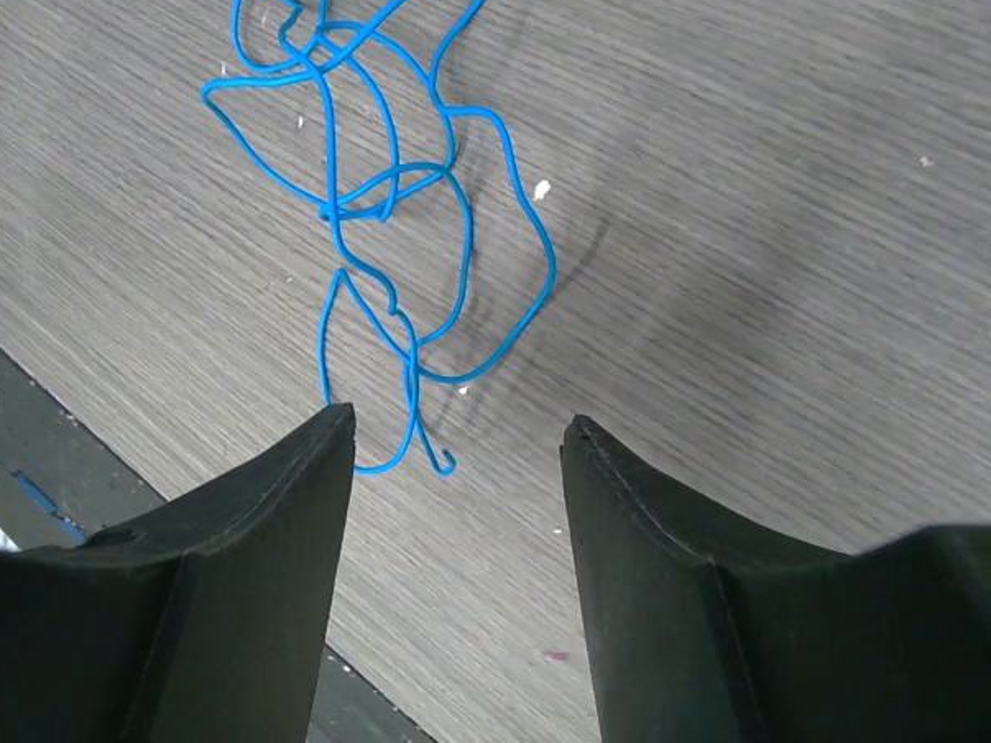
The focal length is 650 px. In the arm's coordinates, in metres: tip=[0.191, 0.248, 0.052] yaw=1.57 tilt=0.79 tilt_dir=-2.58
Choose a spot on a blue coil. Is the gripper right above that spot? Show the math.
Blue coil: pixel (294, 69)
Going straight down, the gripper lands at: (520, 386)
Gap right in the image ≈ -0.073 m
Gap up in the image ≈ 0.089 m
Image right, in the arm's axes = (cos(yaw), sin(yaw)) = (cos(1.57), sin(1.57)) = (0.001, 1.000)
Image up, in the arm's axes = (-sin(yaw), cos(yaw)) = (-1.000, 0.001)
Move = gap right × image right + gap up × image up = -0.073 × (0.001, 1.000) + 0.089 × (-1.000, 0.001) = (-0.089, -0.073) m
Goal = tip + move = (0.191, 0.248) + (-0.089, -0.073) = (0.102, 0.175) m
Length of the move = √((-0.089)² + (-0.073)²) = 0.115 m
Lined up (within 0.02 m)? 0.115 ≥ 0.02, so no
